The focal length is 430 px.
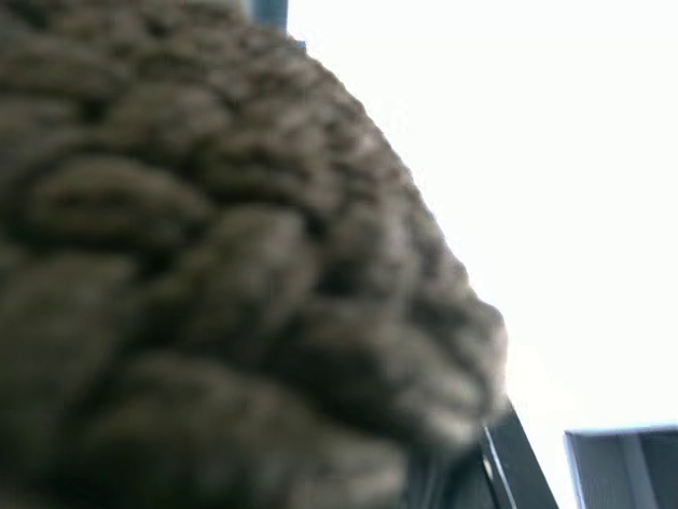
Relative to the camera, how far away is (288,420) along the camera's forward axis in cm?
5.6

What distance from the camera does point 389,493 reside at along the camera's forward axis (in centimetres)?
6.0

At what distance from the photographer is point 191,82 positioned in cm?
6.5

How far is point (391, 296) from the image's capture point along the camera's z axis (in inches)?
2.55

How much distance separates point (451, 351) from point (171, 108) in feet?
0.196

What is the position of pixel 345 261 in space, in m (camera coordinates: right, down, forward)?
(0.001, 0.001, 0.063)

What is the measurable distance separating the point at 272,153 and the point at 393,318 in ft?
0.106

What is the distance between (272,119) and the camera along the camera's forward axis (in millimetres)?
65

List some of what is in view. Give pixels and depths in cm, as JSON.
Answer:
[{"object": "braid", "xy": [210, 276], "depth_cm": 5.9}]

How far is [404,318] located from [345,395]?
0.015 metres

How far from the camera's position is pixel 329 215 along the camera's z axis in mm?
66

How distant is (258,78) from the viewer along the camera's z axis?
0.064 m

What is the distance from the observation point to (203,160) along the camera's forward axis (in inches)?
2.66

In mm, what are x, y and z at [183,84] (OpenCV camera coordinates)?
(-25, -27, 65)

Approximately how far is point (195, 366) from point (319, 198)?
30 mm
